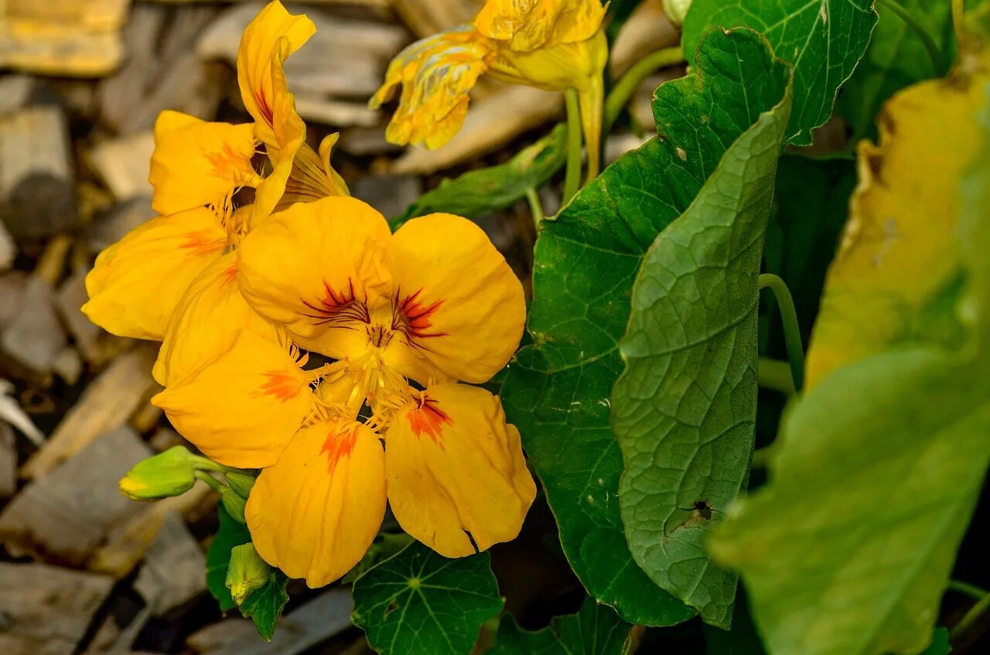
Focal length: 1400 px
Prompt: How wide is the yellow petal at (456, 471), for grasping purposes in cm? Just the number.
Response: 2.1

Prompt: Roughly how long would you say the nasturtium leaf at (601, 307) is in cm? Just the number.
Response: 8.6

